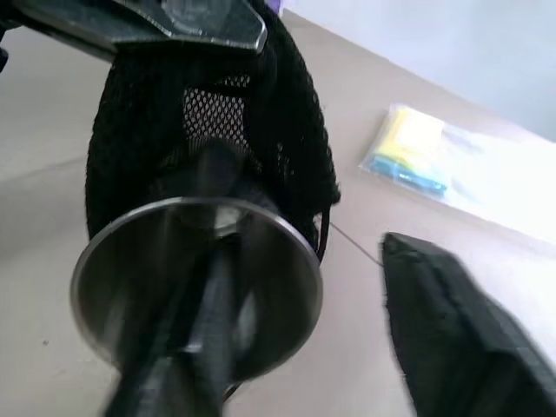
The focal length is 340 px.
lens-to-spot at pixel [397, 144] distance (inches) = 14.4
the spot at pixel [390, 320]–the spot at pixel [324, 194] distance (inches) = 1.7
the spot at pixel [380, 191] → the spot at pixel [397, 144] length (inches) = 3.3
